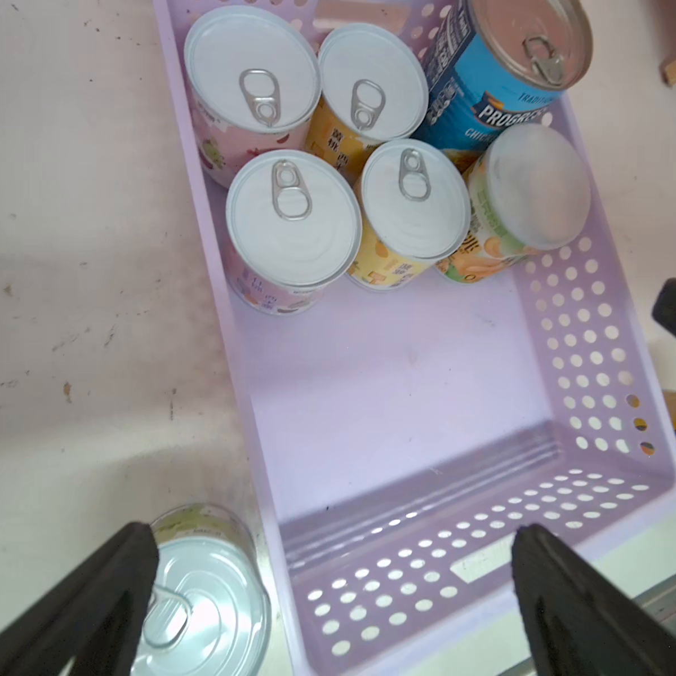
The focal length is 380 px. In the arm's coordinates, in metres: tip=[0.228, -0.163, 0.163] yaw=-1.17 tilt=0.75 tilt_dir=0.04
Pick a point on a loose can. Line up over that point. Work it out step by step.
Loose can: pixel (210, 584)
Where the gripper would land: (275, 490)
Offset right in the picture ≈ -0.025 m
Offset up in the picture ≈ -0.037 m
Picture right, in the arm's axes = (cos(yaw), sin(yaw)) = (cos(-1.17), sin(-1.17)) = (0.390, -0.921)
Picture up, in the arm's axes = (-sin(yaw), cos(yaw)) = (0.921, 0.390)
Move = offset right · picture right + offset up · picture up = -0.025 · (0.390, -0.921) + (-0.037) · (0.921, 0.390) = (-0.044, 0.009) m
New position = tip + move = (0.228, -0.163) + (-0.044, 0.009) = (0.184, -0.154) m
Distance to move = √((-0.044)² + 0.009²) = 0.045 m
Lined up to begin with (within 0.02 m)? 0.045 ≥ 0.02, so no
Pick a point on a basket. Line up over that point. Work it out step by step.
Basket: pixel (574, 350)
Where the gripper would land: (275, 490)
Offset right in the picture ≈ 0.235 m
Offset up in the picture ≈ 0.078 m
Picture right, in the arm's axes = (cos(yaw), sin(yaw)) = (cos(-1.17), sin(-1.17)) = (0.390, -0.921)
Picture up, in the arm's axes = (-sin(yaw), cos(yaw)) = (0.921, 0.390)
Move = offset right · picture right + offset up · picture up = 0.235 · (0.390, -0.921) + 0.078 · (0.921, 0.390) = (0.163, -0.186) m
New position = tip + move = (0.228, -0.163) + (0.163, -0.186) = (0.391, -0.349) m
Distance to move = √(0.163² + (-0.186)²) = 0.247 m
Lined up to begin with (within 0.02 m)? 0.247 ≥ 0.02, so no
